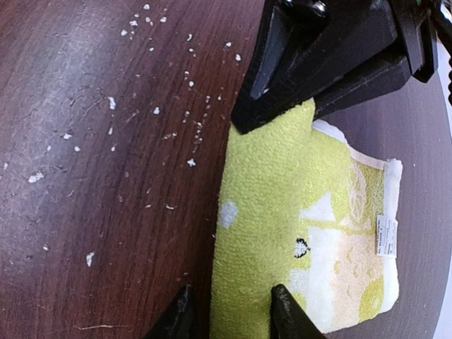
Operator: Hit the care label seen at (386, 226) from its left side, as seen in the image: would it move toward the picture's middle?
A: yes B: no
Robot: B
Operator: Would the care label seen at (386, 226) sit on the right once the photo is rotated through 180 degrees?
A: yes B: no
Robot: B
